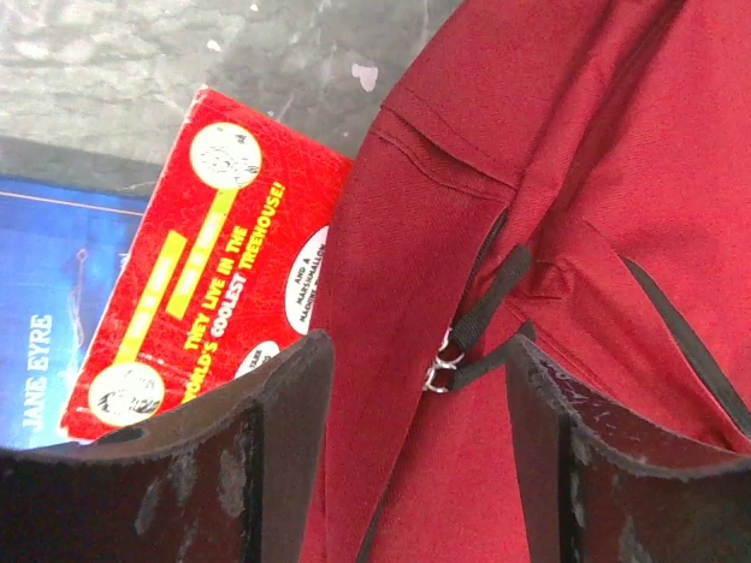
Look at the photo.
How far in the gripper's pointing direction does the red book at (216, 289) lie beyond the fingertips? (in mm) Roughly is fine.
35 mm

Looking at this frame, how far are the fingertips from the blue book at (30, 241)? (in mm) Roughly is fine.
146 mm

Please say if the red book at (216, 289) is on the left or right of the tool.
left

